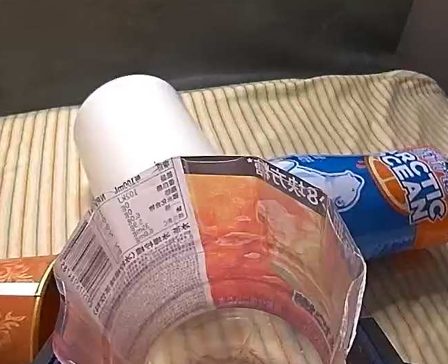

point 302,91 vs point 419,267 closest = point 419,267
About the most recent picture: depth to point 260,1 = 375mm
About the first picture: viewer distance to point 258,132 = 317mm
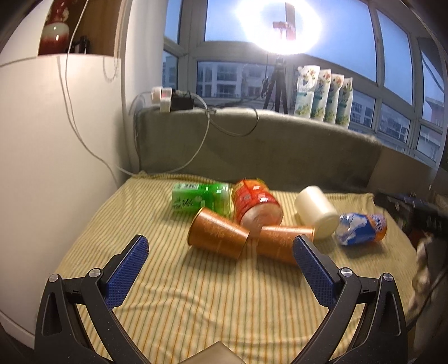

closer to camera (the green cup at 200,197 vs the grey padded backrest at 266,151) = the green cup
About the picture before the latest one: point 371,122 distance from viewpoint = 339mm
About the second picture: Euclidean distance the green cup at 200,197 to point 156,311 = 214mm
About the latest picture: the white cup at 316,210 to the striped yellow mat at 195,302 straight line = 250mm
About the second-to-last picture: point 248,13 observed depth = 380mm
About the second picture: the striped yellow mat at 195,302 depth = 187mm
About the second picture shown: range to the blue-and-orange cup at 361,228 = 234mm
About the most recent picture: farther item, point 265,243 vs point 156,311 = point 265,243
